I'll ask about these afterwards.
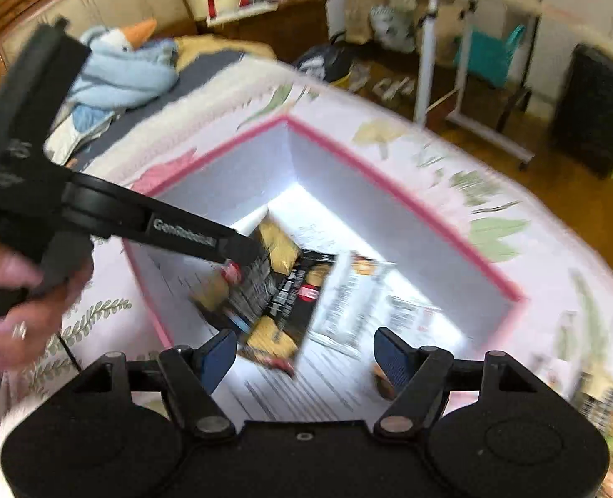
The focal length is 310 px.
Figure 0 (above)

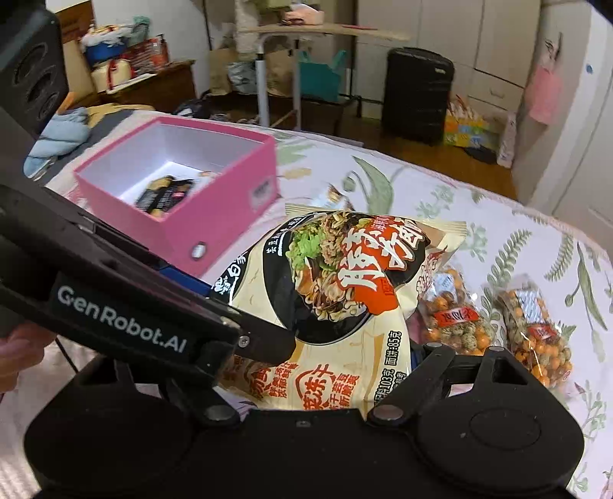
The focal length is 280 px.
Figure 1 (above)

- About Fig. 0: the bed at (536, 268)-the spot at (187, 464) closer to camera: spot at (187, 464)
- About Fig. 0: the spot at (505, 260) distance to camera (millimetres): 311
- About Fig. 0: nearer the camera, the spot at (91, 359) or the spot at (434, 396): spot at (434, 396)
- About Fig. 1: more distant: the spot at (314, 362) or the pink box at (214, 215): pink box at (214, 215)
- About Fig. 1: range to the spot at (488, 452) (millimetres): 37
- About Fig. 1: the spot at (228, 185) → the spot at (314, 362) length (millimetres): 262
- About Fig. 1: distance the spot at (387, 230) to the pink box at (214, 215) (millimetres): 236
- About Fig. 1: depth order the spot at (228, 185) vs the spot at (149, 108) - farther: spot at (149, 108)
